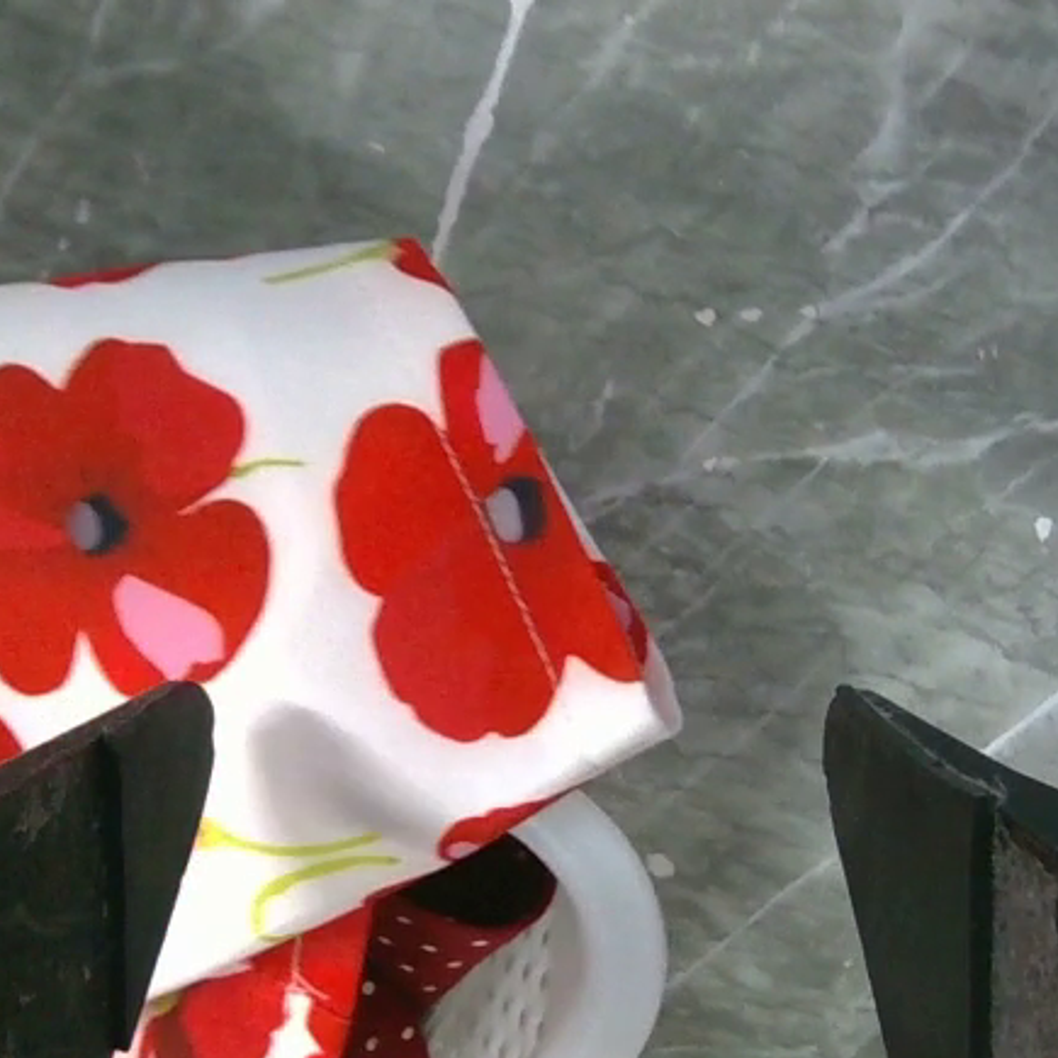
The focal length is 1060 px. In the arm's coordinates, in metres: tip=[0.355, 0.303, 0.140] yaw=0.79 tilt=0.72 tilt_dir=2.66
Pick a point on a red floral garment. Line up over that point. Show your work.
Red floral garment: pixel (470, 558)
Going straight down, the gripper lands at: (529, 697)
Error right in the image ~ -0.011 m
Error up in the image ~ 0.020 m
Image right, in the arm's axes = (cos(yaw), sin(yaw)) = (cos(0.79), sin(0.79)) = (0.704, 0.710)
Image up, in the arm's axes = (-sin(yaw), cos(yaw)) = (-0.710, 0.704)
Move = error right * image right + error up * image up = -0.011 * (0.704, 0.710) + 0.020 * (-0.710, 0.704) = (-0.022, 0.006) m
Goal = tip + move = (0.355, 0.303) + (-0.022, 0.006) = (0.333, 0.309) m
Length of the move = sqrt((-0.022)**2 + 0.006**2) = 0.023 m
Lined up before moving (within 0.02 m)? 0.023 >= 0.02, so no
